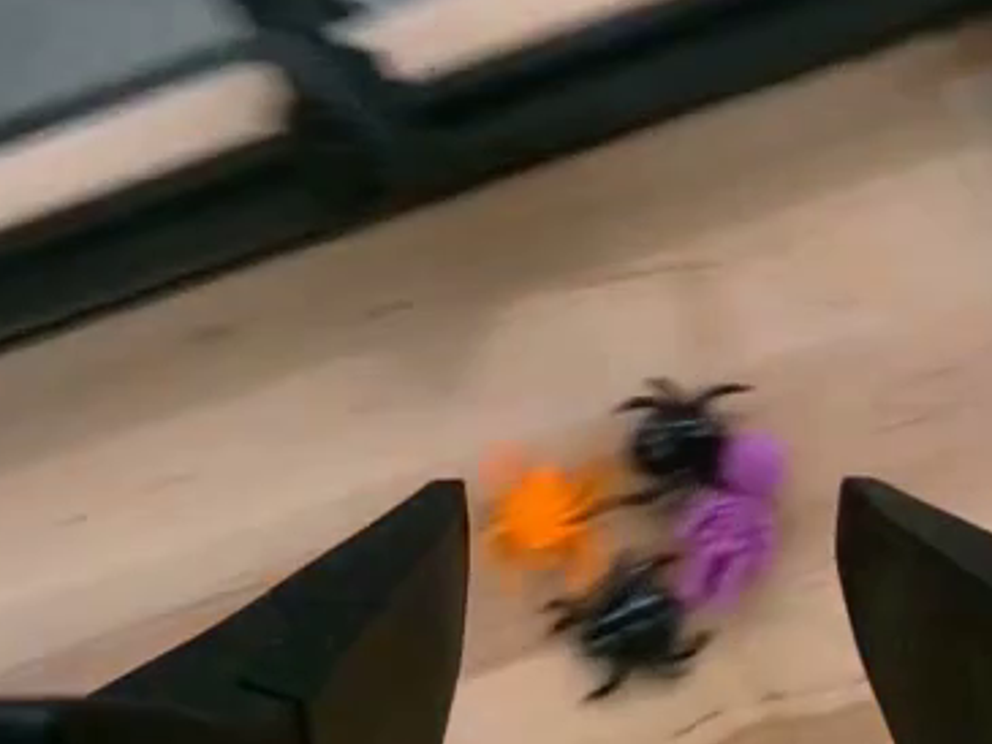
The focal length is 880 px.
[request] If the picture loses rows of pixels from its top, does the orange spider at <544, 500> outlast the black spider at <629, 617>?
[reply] no
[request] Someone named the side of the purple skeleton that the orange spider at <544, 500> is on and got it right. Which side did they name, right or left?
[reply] left
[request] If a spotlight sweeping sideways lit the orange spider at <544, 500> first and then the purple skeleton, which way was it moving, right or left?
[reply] right
